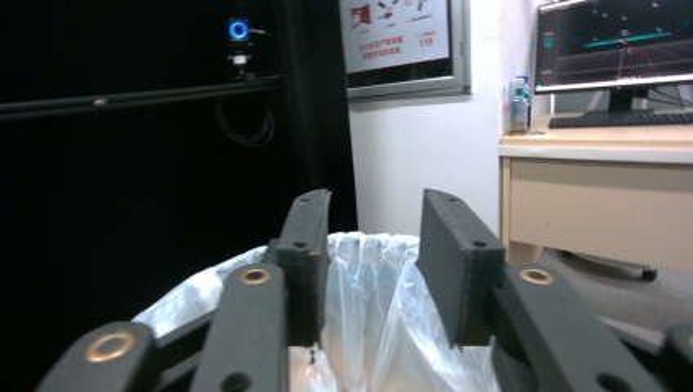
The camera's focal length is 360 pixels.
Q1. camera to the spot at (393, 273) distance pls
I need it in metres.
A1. Its depth is about 0.290 m.

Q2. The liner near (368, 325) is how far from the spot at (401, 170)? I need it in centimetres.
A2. Estimated: 135.2 cm.

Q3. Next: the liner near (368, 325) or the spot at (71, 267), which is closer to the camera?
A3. The liner near (368, 325), it seems.

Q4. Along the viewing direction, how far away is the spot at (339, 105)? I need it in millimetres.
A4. Depth: 1440 mm.

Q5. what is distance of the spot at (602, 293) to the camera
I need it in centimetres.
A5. About 149.6 cm from the camera.

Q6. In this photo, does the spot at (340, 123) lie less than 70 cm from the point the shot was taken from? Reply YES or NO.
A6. NO

